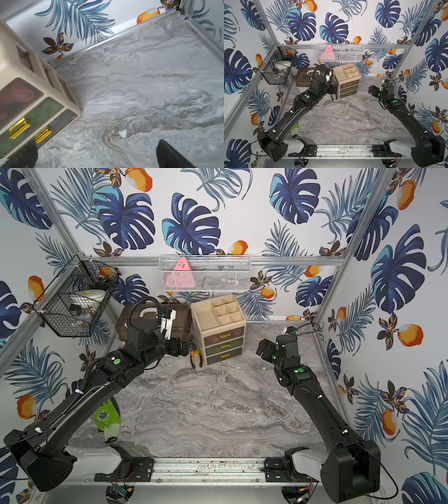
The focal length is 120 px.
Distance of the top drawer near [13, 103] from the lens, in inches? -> 9.0 inches
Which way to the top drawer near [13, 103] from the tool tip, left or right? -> left
